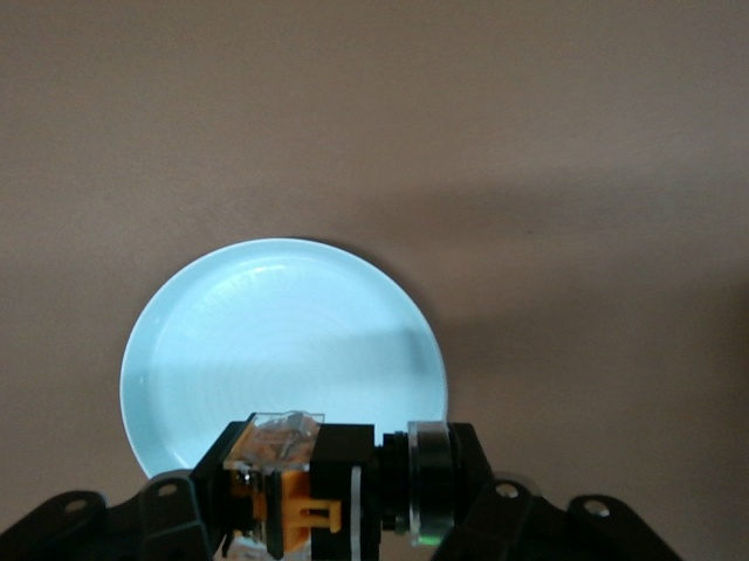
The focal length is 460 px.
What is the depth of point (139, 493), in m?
0.110
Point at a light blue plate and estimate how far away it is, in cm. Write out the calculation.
Pixel: (274, 326)
Edges: (122, 372), (425, 320)
Size in the image = √((425 − 122)² + (372 − 320)²) = 307 px
Real size ≈ 17.6 cm
Distance from the camera = focal length × real size / size in the image = 460 × 17.6 / 307 = 26.4 cm
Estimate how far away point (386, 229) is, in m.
0.268
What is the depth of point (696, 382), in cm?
28.9
